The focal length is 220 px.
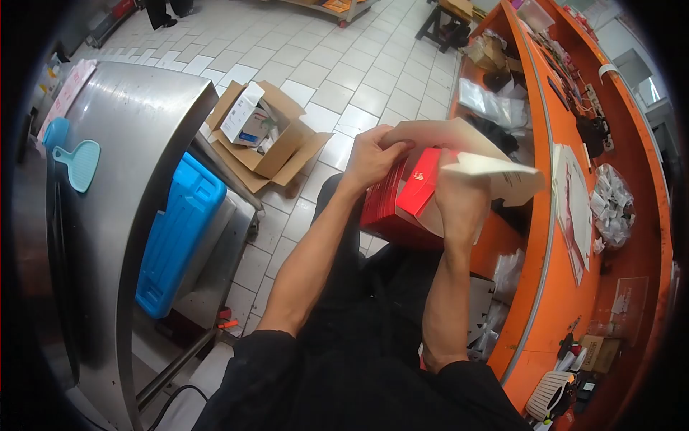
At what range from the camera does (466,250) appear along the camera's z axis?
0.259 meters

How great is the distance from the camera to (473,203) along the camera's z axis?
0.248 m

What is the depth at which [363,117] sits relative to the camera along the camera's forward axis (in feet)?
3.937

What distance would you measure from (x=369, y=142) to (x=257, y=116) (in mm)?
652

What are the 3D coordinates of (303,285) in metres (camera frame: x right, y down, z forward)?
(-0.070, 0.111, 0.312)

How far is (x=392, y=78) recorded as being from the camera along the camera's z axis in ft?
4.188

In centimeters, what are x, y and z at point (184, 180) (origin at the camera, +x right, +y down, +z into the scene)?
(-50.5, -9.1, 53.1)

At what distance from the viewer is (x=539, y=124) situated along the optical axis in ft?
1.462

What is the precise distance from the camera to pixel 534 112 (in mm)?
477

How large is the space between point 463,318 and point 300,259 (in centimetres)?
26.1

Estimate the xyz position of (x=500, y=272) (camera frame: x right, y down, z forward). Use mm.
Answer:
(789, 322, 932)

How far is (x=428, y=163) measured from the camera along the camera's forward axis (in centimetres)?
33.1

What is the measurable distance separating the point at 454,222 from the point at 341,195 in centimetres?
17.0

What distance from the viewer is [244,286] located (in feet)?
2.780

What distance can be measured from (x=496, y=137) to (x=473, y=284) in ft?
2.989

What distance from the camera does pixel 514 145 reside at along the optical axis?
1.158 m
